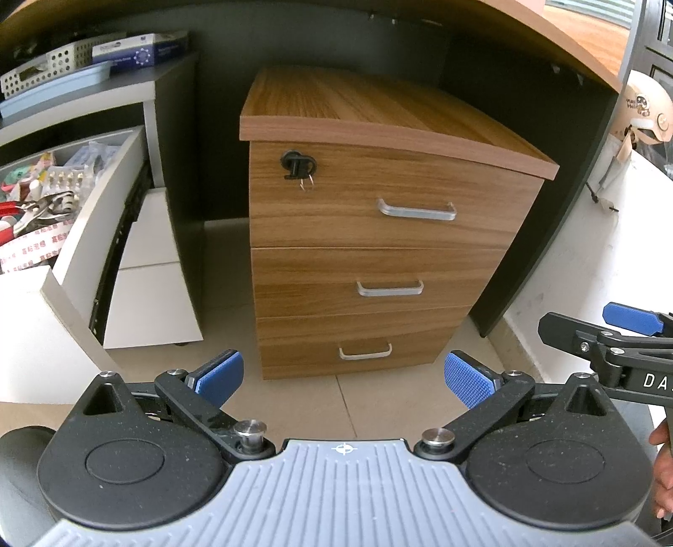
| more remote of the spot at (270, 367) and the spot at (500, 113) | the spot at (500, 113) |
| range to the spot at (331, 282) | 42.9cm |
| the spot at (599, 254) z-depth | 50.0cm |
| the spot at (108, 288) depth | 22.9cm |
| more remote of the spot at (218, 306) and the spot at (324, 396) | the spot at (218, 306) |
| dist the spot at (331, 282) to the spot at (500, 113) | 62.4cm |
